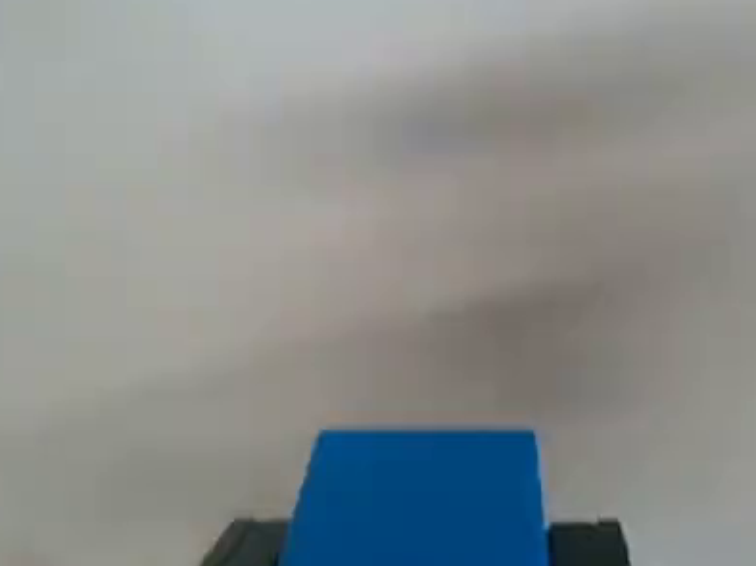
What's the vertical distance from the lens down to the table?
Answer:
It's 264 millimetres up.
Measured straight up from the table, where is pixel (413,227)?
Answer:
Its height is 0 millimetres.
